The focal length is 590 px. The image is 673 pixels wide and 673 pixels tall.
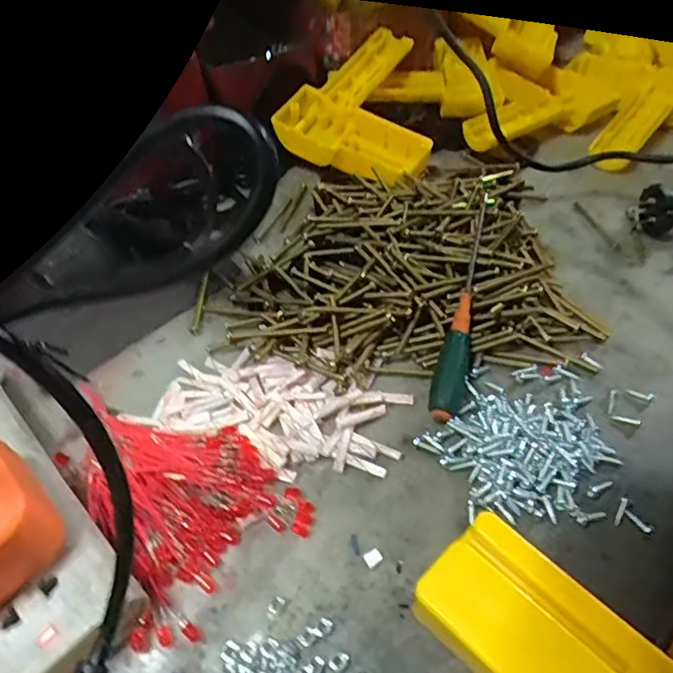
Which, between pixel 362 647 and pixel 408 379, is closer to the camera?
pixel 362 647

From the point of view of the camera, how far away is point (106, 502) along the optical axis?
0.891 feet

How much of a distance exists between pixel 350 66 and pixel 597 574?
0.401 metres

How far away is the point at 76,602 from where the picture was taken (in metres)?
0.218

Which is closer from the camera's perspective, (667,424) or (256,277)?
(667,424)

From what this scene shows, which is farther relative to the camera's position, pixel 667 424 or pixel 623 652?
pixel 667 424

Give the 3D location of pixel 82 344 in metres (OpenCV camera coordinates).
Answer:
(-0.148, 0.005, 0.343)

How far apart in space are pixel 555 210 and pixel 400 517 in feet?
0.865

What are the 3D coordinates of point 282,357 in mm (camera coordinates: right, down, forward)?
(-30, 12, 330)

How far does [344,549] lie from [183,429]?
100 millimetres

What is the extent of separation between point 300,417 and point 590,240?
239 mm

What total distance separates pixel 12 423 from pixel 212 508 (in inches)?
4.08

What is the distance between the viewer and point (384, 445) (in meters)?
0.296

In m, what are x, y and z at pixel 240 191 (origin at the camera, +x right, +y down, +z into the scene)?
(-0.074, -0.112, 0.453)

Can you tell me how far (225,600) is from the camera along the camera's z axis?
0.818 feet

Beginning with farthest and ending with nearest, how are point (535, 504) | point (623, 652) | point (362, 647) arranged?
point (535, 504) > point (362, 647) > point (623, 652)

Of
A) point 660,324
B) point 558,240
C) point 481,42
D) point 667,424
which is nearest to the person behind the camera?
point 667,424

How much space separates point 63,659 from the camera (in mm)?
207

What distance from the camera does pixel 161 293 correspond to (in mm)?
369

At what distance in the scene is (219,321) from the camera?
36.1 cm

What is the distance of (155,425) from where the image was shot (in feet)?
0.988

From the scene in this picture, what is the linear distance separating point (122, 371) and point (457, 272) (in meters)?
0.205

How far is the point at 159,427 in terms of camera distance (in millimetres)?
300
